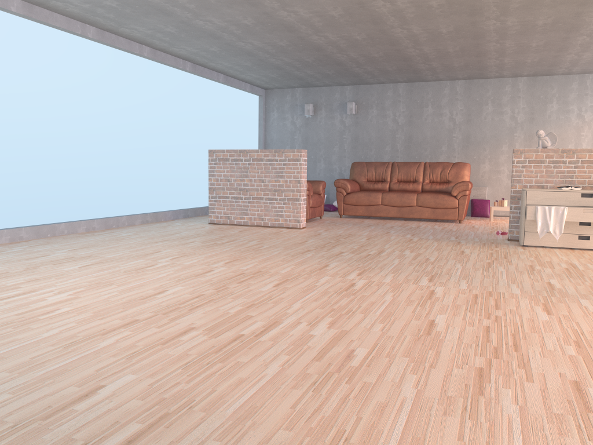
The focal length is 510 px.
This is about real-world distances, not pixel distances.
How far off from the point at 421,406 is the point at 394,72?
7868mm

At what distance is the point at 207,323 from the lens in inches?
101

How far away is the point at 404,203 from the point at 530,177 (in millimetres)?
2590

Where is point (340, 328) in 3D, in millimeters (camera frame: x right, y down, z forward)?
(215, 519, 2522)

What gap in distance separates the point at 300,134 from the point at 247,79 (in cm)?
166

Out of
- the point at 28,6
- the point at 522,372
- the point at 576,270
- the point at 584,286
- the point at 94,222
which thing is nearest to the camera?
the point at 522,372

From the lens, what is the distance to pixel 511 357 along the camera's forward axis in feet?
7.06

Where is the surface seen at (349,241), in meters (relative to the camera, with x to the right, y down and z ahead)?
(0.59, 0.21, 5.72)

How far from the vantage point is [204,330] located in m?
2.46

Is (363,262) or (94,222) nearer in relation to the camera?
(363,262)

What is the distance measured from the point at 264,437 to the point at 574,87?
362 inches

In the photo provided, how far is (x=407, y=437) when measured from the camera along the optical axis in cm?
149

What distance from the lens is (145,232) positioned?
6257 millimetres

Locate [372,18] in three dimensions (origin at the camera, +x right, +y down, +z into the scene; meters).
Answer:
(0.85, -2.27, 5.73)

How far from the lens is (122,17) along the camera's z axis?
5788 millimetres

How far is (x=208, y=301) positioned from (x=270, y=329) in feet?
2.12

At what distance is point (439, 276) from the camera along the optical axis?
382 cm

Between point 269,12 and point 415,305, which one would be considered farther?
point 269,12

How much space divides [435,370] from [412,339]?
0.37 m

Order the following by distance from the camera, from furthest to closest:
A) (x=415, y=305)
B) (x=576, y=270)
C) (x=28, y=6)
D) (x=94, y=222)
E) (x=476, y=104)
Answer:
(x=476, y=104) → (x=94, y=222) → (x=28, y=6) → (x=576, y=270) → (x=415, y=305)

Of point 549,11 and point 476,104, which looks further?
point 476,104

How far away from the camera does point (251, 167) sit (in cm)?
703

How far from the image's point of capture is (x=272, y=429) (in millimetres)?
1526
